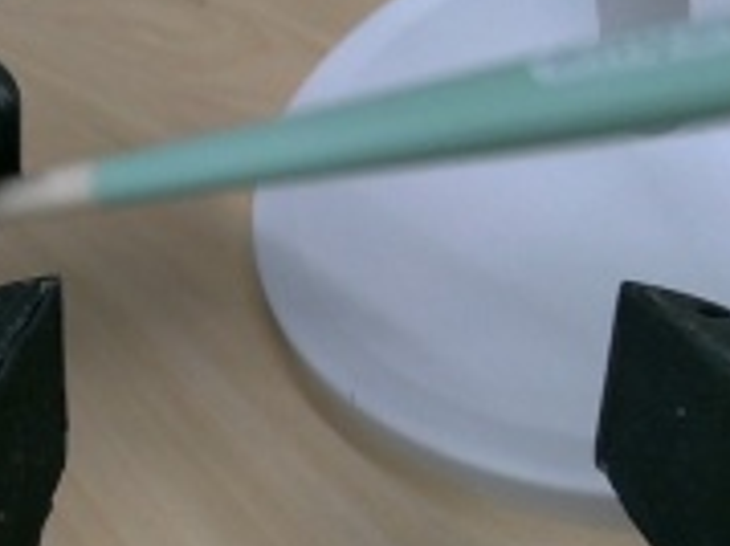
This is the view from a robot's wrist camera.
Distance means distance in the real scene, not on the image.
The direct distance between the point at <344, 372> and the point at <495, 433> works out to 1.4 inches.
The point at <22, 181> appears at a camera distance of 5.1 inches.
Between the point at <22, 181> and the point at <124, 319>, the distance is 4.7 inches.
Seen from the camera, the point at <344, 372> lies at a depth of 7.8 inches.
